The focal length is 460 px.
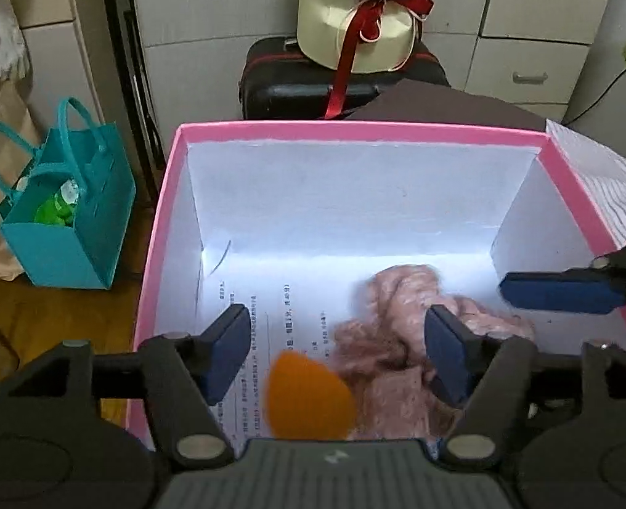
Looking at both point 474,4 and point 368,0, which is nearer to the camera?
point 368,0

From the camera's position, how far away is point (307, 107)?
0.705 metres

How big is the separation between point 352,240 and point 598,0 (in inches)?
39.62

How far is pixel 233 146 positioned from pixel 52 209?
0.743m

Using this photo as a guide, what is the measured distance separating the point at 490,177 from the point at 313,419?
16.6cm

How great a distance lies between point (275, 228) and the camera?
0.915 feet

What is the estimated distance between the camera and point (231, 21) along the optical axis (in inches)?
30.42

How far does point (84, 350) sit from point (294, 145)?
161 mm

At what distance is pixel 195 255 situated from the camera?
256 mm

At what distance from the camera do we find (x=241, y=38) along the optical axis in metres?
0.806

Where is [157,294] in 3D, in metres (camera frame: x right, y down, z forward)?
(-0.059, 0.016, 0.169)

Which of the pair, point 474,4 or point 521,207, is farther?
point 474,4

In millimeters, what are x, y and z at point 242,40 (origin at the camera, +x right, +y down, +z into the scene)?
(-140, -407, 811)

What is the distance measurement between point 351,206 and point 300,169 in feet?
0.136

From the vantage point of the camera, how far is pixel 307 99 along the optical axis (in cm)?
69.6

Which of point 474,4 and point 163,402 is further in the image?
point 474,4

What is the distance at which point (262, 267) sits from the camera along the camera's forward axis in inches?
11.56

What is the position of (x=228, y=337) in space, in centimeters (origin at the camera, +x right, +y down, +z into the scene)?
(-2.4, 2.4, 12.7)

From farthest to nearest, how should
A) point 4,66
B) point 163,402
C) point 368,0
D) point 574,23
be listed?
point 574,23 > point 4,66 > point 368,0 > point 163,402

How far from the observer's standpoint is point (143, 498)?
5.0 cm

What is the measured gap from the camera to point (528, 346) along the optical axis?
0.318ft

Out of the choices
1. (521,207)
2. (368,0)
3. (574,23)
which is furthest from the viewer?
(574,23)

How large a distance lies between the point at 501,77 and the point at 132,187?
894 mm
